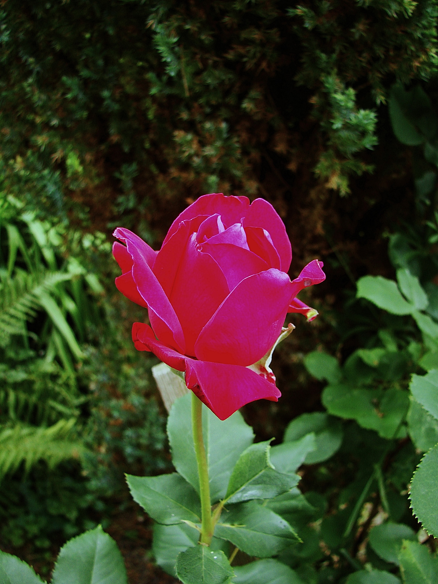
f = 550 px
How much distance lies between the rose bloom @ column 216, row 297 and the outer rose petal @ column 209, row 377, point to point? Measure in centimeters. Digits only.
3.1
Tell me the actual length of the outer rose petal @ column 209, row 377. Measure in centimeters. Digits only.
5.7
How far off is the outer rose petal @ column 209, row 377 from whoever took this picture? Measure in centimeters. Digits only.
20.1
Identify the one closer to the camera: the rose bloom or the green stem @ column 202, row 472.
rose bloom
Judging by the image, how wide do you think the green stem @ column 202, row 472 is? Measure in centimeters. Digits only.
0.4
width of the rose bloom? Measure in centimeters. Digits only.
8.4
